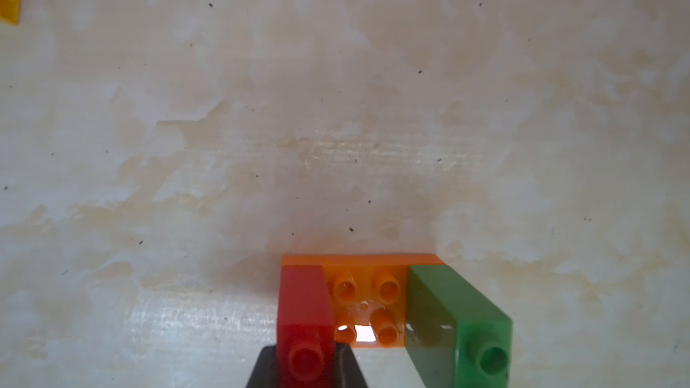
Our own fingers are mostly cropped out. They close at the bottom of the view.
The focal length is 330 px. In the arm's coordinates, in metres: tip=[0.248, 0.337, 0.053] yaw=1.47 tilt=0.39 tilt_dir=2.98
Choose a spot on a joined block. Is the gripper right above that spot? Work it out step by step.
Joined block: pixel (303, 319)
Spot straight below the gripper: (303, 365)
Error right in the picture ≈ 0.000 m
Error up in the picture ≈ 0.017 m
Picture right, in the arm's axes = (cos(yaw), sin(yaw)) = (cos(1.47), sin(1.47)) = (0.101, 0.995)
Picture up, in the arm's axes = (-sin(yaw), cos(yaw)) = (-0.995, 0.101)
Move = error right × picture right + error up × picture up = 0.000 × (0.101, 0.995) + 0.017 × (-0.995, 0.101) = (-0.017, 0.002) m
Goal = tip + move = (0.248, 0.337) + (-0.017, 0.002) = (0.231, 0.339) m
Length of the move = √((-0.017)² + 0.002²) = 0.017 m
Lined up (within 0.02 m)? 0.017 < 0.02, so yes
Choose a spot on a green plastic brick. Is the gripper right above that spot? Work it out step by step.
Green plastic brick: pixel (457, 342)
Spot straight below the gripper: (303, 365)
Error right in the picture ≈ 0.042 m
Error up in the picture ≈ 0.008 m
Picture right, in the arm's axes = (cos(yaw), sin(yaw)) = (cos(1.47), sin(1.47)) = (0.101, 0.995)
Picture up, in the arm's axes = (-sin(yaw), cos(yaw)) = (-0.995, 0.101)
Move = error right × picture right + error up × picture up = 0.042 × (0.101, 0.995) + 0.008 × (-0.995, 0.101) = (-0.004, 0.043) m
Goal = tip + move = (0.248, 0.337) + (-0.004, 0.043) = (0.244, 0.380) m
Length of the move = √((-0.004)² + 0.043²) = 0.043 m
Lined up (within 0.02 m)? 0.043 ≥ 0.02, so no
